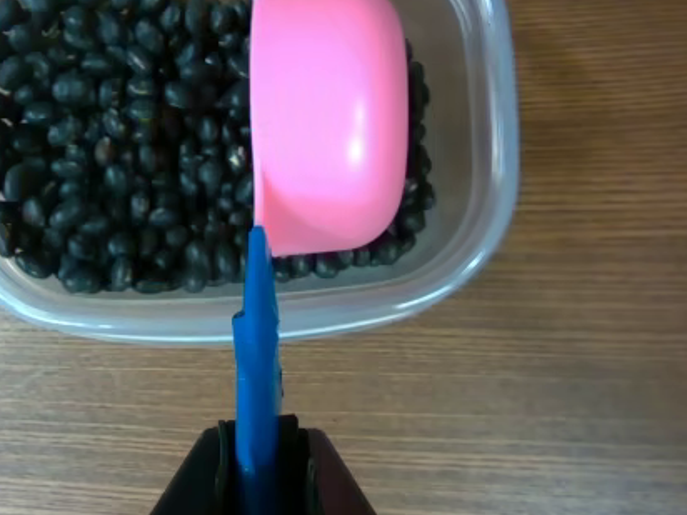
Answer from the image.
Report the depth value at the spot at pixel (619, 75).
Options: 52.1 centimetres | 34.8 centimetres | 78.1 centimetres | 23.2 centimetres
23.2 centimetres
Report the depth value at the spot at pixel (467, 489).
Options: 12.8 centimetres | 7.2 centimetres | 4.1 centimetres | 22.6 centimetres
22.6 centimetres
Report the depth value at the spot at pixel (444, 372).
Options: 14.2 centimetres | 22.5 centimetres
22.5 centimetres
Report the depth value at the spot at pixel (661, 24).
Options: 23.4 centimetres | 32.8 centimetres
23.4 centimetres
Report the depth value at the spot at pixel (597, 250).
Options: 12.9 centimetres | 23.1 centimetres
23.1 centimetres
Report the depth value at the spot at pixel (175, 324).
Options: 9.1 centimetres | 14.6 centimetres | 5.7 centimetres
14.6 centimetres
